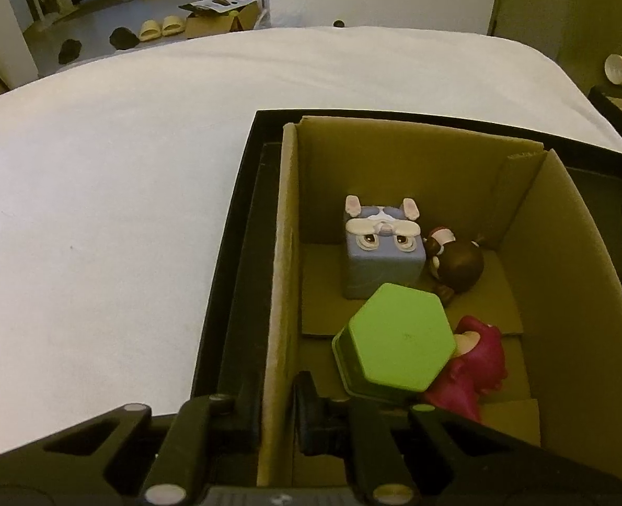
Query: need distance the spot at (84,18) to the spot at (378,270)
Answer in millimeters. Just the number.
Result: 2725
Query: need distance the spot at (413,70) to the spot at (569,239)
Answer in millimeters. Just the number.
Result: 322
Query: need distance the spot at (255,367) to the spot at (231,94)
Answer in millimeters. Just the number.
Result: 294
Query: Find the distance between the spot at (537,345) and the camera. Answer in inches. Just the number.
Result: 7.8
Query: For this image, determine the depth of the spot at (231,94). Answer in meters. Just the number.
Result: 0.385
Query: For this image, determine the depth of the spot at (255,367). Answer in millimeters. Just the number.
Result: 213
